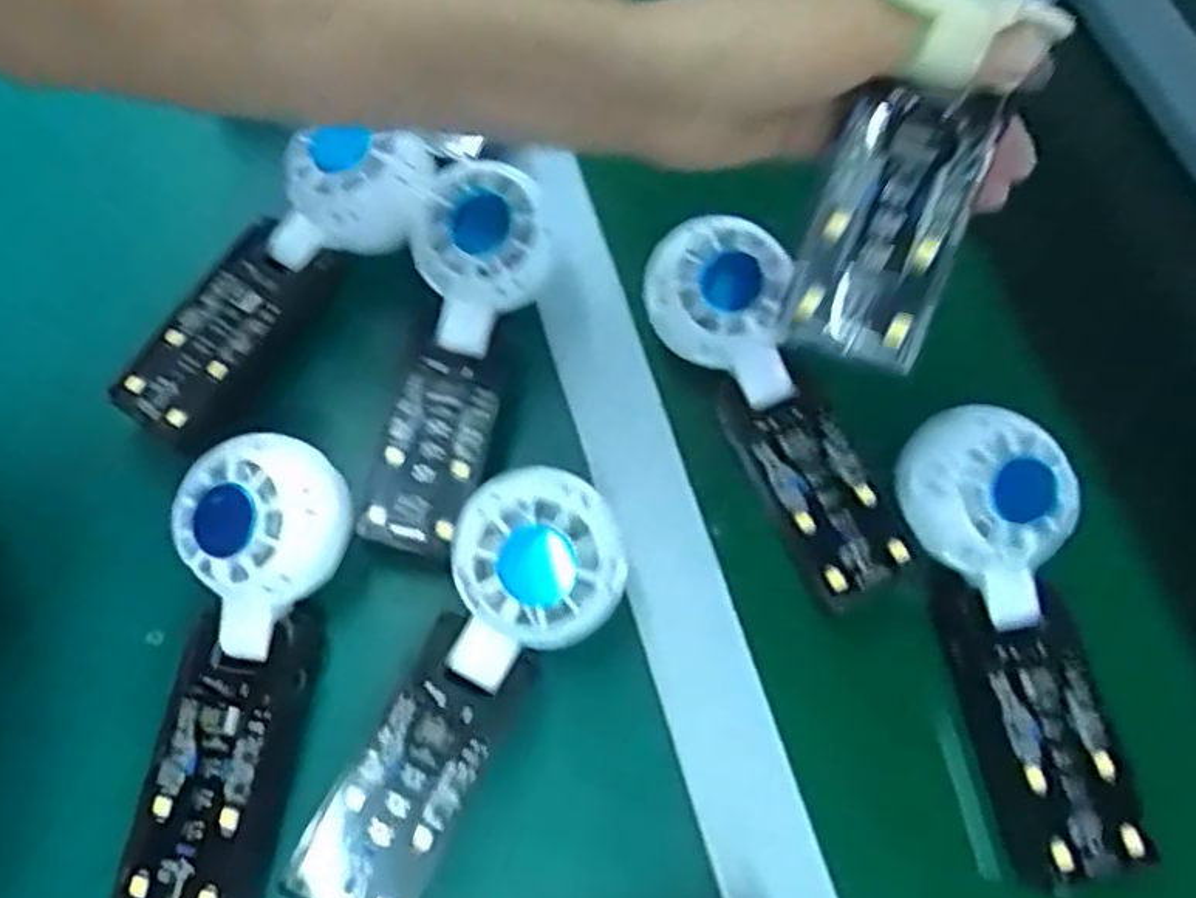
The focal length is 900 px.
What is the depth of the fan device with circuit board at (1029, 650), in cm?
33.6
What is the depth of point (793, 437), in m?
0.358
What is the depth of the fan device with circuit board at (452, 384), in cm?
37.4
